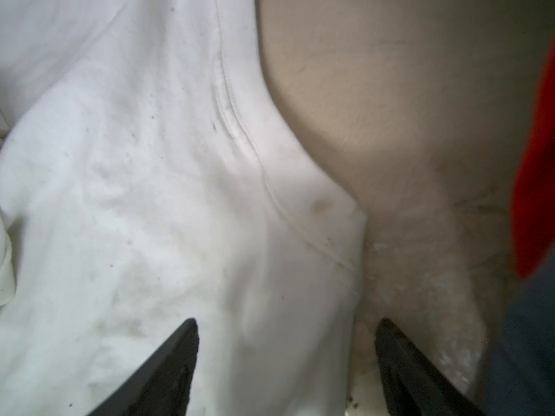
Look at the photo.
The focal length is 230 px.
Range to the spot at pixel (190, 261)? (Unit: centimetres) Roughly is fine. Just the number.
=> 13
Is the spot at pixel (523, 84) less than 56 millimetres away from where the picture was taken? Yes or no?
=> No
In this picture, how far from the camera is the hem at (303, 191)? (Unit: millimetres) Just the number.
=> 110
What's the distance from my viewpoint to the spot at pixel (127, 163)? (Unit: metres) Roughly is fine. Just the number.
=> 0.14
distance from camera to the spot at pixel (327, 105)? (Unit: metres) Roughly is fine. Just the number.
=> 0.11
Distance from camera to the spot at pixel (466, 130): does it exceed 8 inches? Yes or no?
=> No
